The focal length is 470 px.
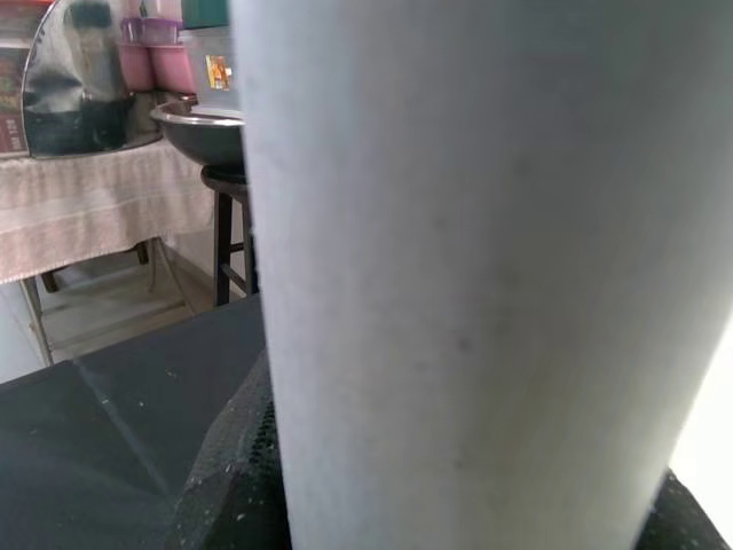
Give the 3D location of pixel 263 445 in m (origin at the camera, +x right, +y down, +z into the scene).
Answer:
(-0.014, 0.024, 0.065)

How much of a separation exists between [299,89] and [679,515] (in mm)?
72

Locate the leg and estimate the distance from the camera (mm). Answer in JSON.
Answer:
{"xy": [481, 275], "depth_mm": 44}

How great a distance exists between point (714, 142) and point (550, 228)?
0.050 ft

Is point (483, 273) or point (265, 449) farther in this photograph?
point (265, 449)

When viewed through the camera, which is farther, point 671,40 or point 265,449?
point 265,449

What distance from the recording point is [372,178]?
42 mm

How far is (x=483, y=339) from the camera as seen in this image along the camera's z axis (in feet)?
0.151

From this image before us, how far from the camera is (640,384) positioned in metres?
0.050

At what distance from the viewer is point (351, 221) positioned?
4.4cm

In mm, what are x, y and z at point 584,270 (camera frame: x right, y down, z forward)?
(20, 0, 43)

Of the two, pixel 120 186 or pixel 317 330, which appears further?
pixel 120 186

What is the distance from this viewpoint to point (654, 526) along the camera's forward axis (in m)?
0.063

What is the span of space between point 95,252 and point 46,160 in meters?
0.146

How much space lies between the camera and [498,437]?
2.00 inches

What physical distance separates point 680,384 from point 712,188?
0.024 meters

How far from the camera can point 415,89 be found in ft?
0.123

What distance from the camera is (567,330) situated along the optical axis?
0.045m
